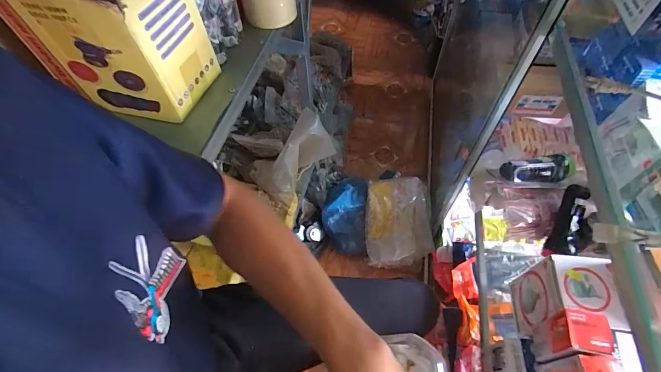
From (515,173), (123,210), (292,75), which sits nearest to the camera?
(123,210)

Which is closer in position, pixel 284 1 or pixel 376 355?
pixel 376 355

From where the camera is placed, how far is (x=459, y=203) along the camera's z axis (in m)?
0.995

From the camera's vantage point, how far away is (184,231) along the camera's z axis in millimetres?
333

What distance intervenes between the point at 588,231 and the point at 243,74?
69.9 cm

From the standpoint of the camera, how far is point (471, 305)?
0.890 m

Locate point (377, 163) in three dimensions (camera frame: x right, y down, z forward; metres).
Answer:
(0.199, -0.091, 1.378)

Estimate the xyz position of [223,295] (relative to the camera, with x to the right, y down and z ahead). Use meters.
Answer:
(-0.161, 0.168, 0.530)

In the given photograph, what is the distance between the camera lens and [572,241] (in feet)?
2.088

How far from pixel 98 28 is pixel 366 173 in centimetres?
109.6

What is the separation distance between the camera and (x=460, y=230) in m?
0.959

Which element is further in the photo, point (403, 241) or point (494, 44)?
point (494, 44)

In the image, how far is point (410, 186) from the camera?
1.130 meters

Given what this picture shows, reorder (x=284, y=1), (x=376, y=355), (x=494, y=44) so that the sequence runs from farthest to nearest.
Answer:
(x=494, y=44)
(x=284, y=1)
(x=376, y=355)

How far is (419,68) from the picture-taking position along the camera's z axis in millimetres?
1860

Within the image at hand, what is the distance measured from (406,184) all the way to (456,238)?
0.256 metres

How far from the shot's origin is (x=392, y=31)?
1882 millimetres

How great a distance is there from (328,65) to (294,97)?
26.1 centimetres

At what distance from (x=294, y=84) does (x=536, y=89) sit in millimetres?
748

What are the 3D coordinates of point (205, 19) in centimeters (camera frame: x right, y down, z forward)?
(-18.0, -24.3, 50.7)

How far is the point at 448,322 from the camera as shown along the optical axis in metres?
0.894

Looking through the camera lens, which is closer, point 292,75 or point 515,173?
point 515,173

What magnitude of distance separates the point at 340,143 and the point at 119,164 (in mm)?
1190
